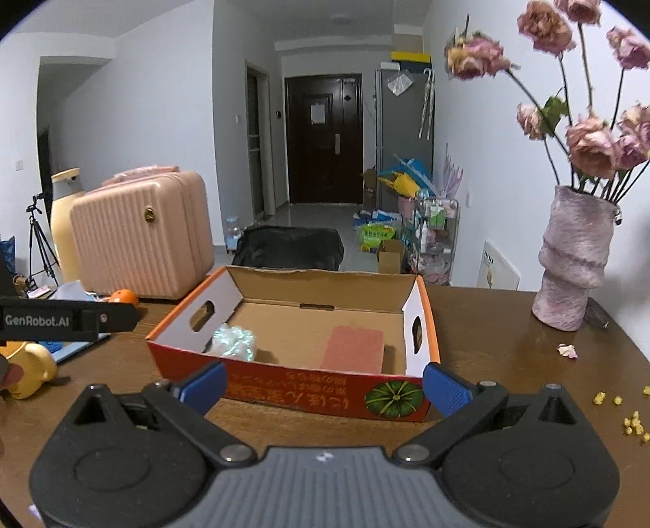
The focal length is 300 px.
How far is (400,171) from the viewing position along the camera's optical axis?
249.9 cm

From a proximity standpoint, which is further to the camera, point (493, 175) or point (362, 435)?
point (493, 175)

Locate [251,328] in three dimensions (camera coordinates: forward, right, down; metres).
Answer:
(0.464, -0.117, 0.055)

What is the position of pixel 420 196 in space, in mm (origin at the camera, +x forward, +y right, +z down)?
(2086, 700, -717)

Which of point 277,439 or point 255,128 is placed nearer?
point 277,439

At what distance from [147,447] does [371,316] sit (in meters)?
0.449

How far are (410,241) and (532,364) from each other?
6.629ft

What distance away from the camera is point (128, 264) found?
1.624ft

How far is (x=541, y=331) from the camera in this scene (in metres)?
0.421

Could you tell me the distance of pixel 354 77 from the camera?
3694 millimetres

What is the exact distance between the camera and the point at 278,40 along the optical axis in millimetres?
3260

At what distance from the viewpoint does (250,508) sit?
4.0cm

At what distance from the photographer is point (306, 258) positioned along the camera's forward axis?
51.55 inches

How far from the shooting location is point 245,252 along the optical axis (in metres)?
1.353

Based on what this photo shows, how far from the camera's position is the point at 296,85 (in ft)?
12.632

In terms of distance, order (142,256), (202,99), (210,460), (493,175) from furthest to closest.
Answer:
(202,99) > (493,175) > (142,256) > (210,460)

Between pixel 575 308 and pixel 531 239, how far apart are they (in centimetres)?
63.6

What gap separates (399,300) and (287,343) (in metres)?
0.189

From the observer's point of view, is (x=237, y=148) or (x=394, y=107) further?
(x=237, y=148)

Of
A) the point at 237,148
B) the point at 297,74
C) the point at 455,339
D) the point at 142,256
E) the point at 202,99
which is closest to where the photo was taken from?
the point at 455,339

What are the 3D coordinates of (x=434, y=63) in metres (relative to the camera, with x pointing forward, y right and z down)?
(2.060, 1.003, -2.135)

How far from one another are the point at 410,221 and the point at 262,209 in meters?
2.309

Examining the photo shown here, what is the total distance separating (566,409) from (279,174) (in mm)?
4688
